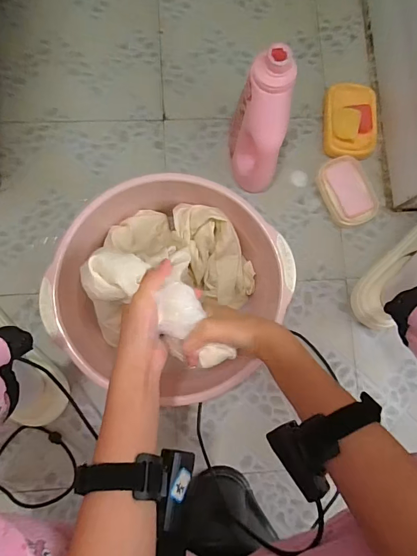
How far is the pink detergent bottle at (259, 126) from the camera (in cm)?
55.0
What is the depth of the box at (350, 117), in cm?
66.3
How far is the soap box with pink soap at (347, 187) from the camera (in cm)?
65.3
